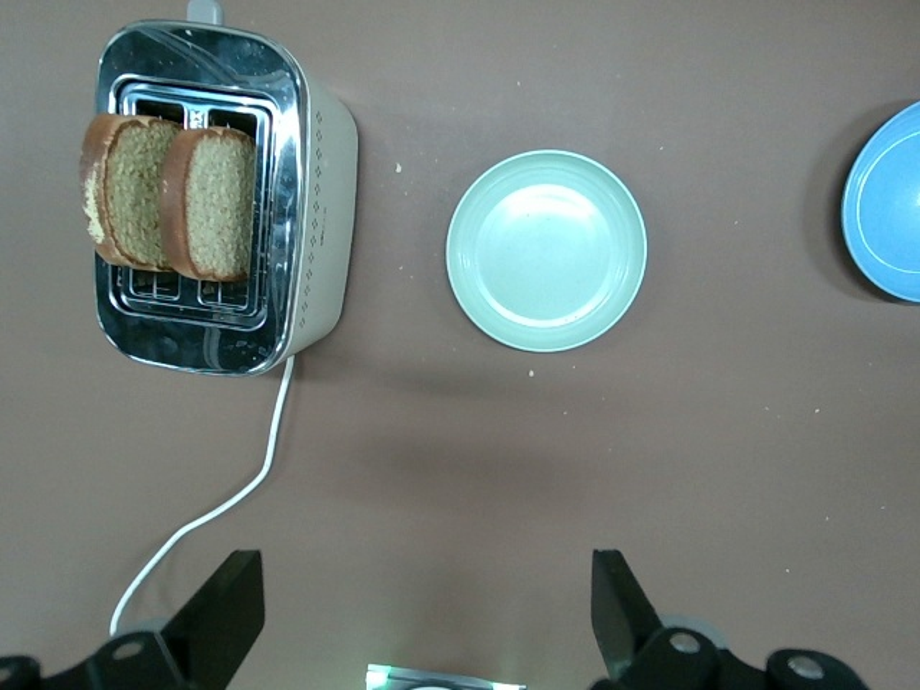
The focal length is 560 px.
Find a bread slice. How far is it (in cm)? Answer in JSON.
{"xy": [209, 166], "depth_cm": 37.1}
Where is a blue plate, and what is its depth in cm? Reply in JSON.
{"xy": [883, 186], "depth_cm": 54.7}
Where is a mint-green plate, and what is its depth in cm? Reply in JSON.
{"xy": [548, 229], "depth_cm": 56.5}
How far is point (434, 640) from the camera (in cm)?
67.2
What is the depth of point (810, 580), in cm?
63.9
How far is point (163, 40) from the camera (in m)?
0.378
